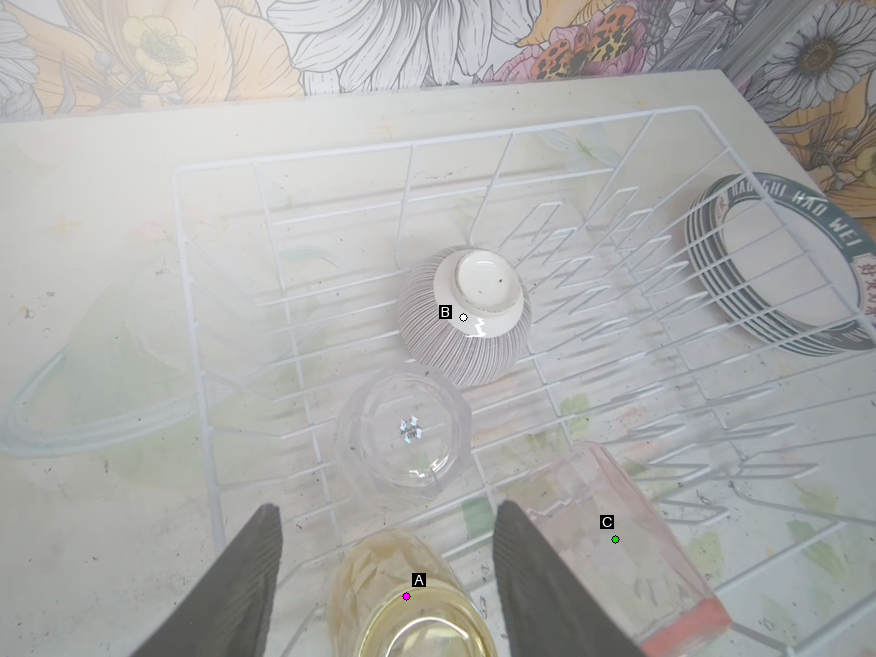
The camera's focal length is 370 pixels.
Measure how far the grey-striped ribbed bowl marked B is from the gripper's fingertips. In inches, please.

approximately 7.2 in

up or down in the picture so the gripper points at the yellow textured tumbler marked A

down

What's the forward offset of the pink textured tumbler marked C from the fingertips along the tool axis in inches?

approximately 2.3 in

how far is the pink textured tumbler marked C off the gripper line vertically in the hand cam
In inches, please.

down: 3.7 in

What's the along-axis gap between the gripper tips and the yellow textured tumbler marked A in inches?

approximately 1.2 in

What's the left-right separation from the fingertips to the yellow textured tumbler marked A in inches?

right: 0.3 in

